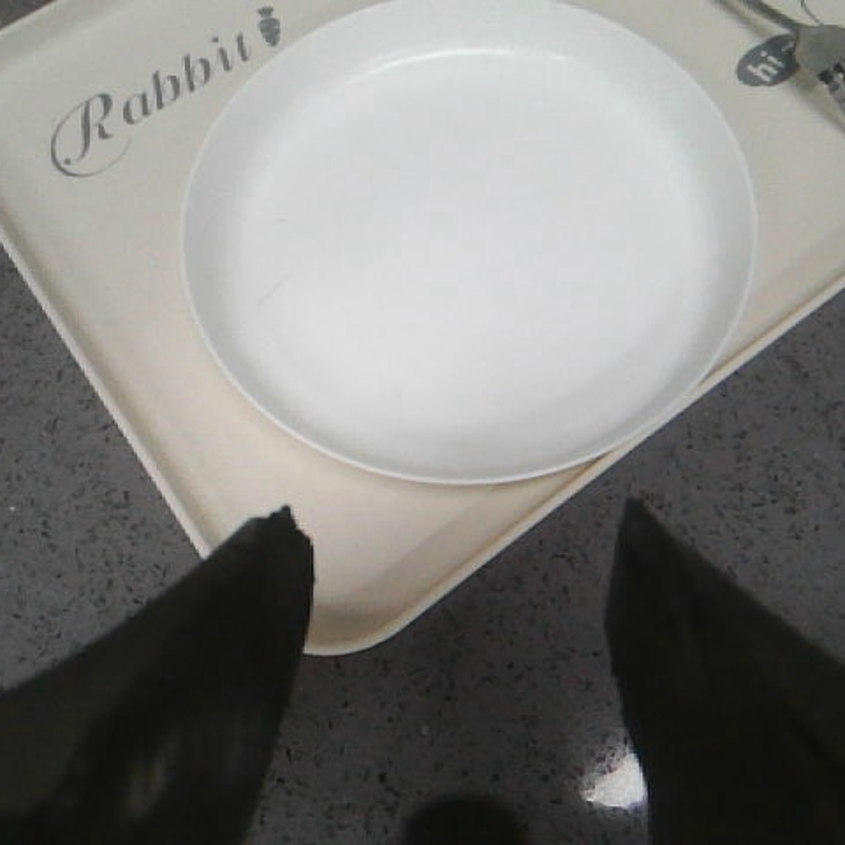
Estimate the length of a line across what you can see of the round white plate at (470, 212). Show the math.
Real size ≈ 18.2 cm
Edge pixels: (183, 241), (752, 241)
Size in pixels = 752 - 183 = 569 px
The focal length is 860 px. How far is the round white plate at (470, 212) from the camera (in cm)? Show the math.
Depth = focal length * real size / size in pixels = 860 * 18.2 / 569 = 27.5 cm
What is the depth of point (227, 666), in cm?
9.3
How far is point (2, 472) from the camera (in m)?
0.27
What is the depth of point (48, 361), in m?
0.28
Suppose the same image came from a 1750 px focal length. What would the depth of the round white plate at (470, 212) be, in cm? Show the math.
Depth = focal length * real size / size in pixels = 1750 * 18.2 / 569 = 56.0 cm
